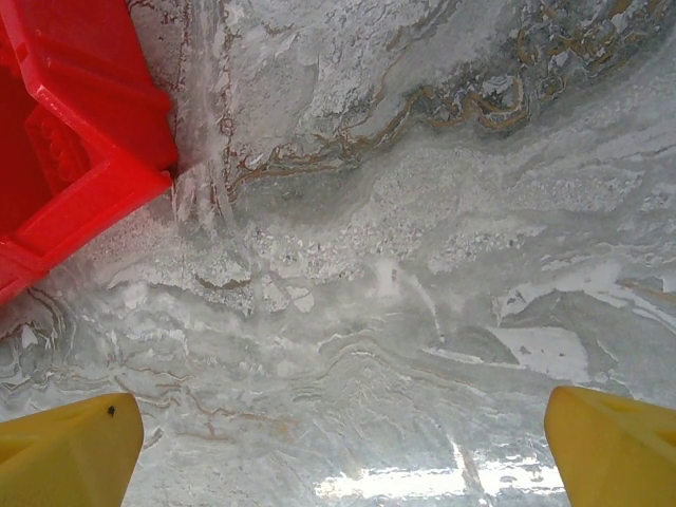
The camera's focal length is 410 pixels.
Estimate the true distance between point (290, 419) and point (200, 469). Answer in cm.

Looks like 8 cm.

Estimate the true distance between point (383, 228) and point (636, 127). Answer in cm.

Looks like 10 cm.

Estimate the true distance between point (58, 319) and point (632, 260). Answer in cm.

Looks like 35 cm.

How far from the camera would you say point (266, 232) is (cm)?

Around 21 cm.

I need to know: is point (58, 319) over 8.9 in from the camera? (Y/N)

Y

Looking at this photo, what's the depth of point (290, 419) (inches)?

It's roughly 8 in from the lens.

